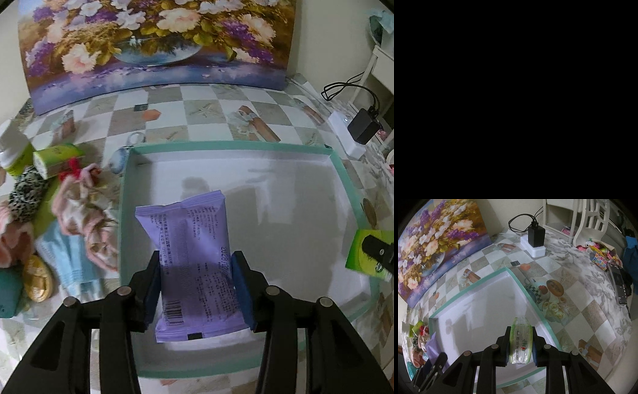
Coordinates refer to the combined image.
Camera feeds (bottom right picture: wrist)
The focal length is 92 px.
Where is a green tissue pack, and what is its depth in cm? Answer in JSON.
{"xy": [521, 341], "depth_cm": 8.8}
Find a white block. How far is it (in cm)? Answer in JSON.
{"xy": [537, 251], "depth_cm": 25.1}
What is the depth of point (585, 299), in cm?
19.5
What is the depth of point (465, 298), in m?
0.221
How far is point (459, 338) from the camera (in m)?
0.182
